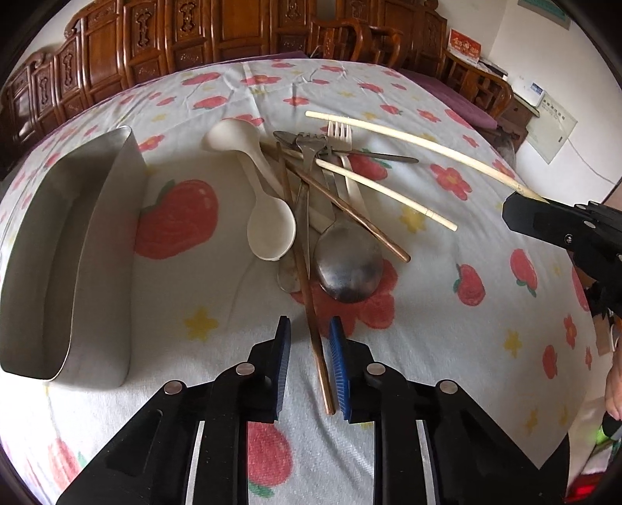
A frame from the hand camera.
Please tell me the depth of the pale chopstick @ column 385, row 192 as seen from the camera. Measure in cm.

17.6 cm

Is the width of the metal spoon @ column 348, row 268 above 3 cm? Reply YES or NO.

YES

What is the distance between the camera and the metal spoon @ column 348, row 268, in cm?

14.0 cm

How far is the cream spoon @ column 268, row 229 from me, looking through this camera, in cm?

14.9 cm

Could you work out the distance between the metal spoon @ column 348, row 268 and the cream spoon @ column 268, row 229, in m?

0.055 m

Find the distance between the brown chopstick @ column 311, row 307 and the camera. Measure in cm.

13.5 cm

